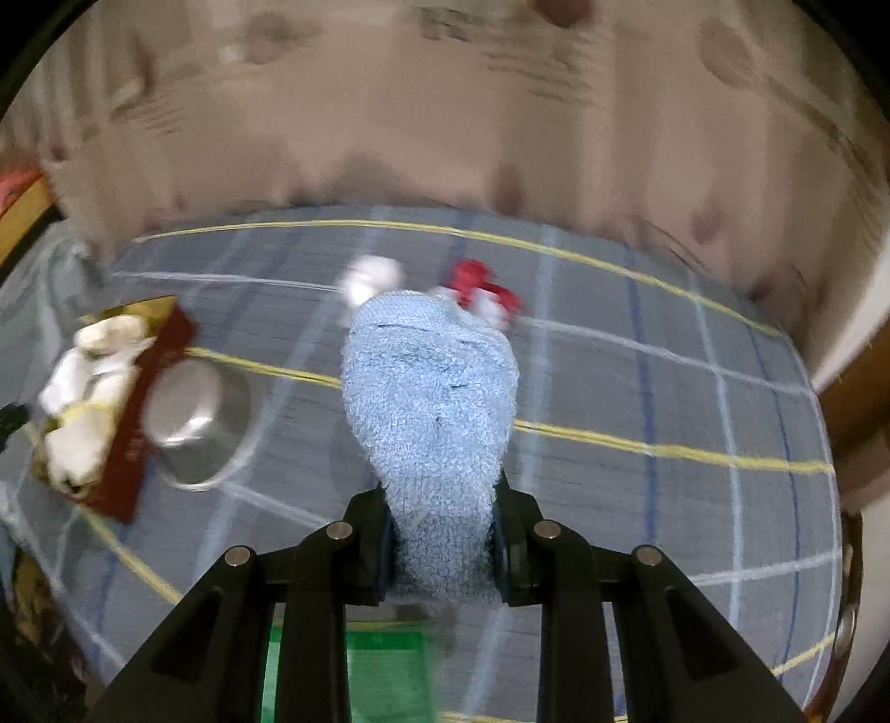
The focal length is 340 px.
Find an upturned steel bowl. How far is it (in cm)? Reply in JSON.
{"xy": [189, 412], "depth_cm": 20.7}
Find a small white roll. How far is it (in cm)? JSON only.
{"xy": [370, 278], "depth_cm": 29.3}
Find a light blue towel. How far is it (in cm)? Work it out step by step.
Position in the image: (431, 401)
Endpoints: (360, 445), (507, 445)
Size in the image = 507 - 360 = 147 px
Real size: about 4.5 cm
Depth = focal length * real size / size in the image = 340 * 4.5 / 147 = 10.4 cm
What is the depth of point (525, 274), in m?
0.345
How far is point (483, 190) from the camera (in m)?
0.368
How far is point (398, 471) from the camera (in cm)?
9.2
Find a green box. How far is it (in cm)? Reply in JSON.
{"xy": [384, 668], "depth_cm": 11.4}
